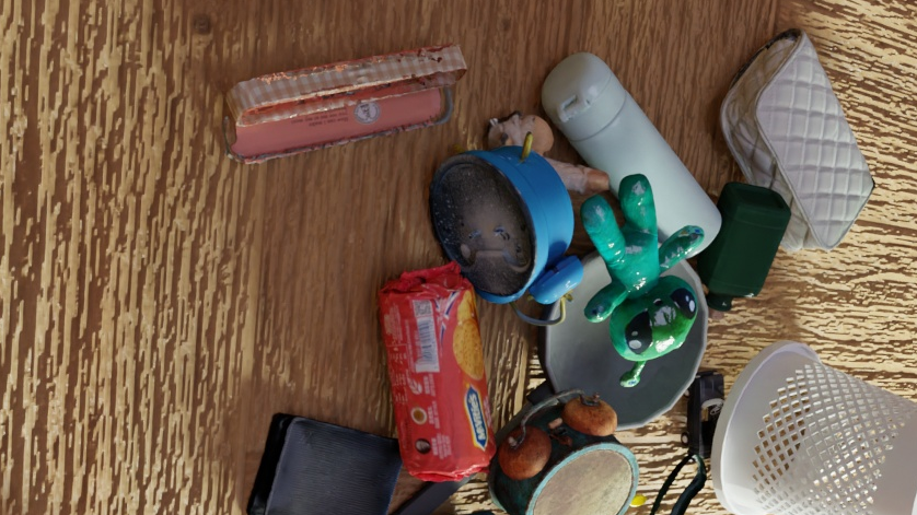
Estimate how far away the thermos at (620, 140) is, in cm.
88.7
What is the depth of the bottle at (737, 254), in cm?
97.0
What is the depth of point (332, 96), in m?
0.71
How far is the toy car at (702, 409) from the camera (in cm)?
102.0
